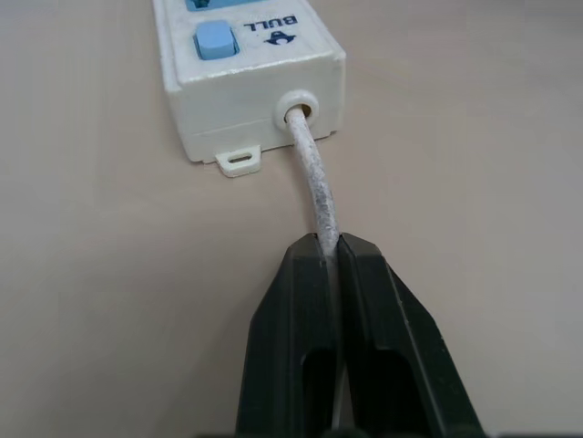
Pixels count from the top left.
The power strip seen at (x=250, y=86) is how far from the camera?
(A) 0.209 metres
(B) 0.111 metres
Answer:
B
Point (x=220, y=116) is how far from the camera?
(A) 0.032 metres
(B) 0.115 metres
(C) 0.017 metres
(D) 0.061 metres
Answer:
B
Point (x=273, y=156) is how far from the camera?
(A) 0.219 metres
(B) 0.372 metres
(C) 0.129 metres
Answer:
C
Point (x=194, y=137) is how far from the camera?
(A) 0.118 metres
(B) 0.079 metres
Answer:
A
Point (x=233, y=224) is how far from the camera?
(A) 0.062 metres
(B) 0.113 metres
(C) 0.205 metres
(D) 0.371 metres
Answer:
B
Point (x=158, y=201) is how far from the camera?
(A) 0.031 metres
(B) 0.061 metres
(C) 0.235 metres
(D) 0.119 metres
Answer:
D
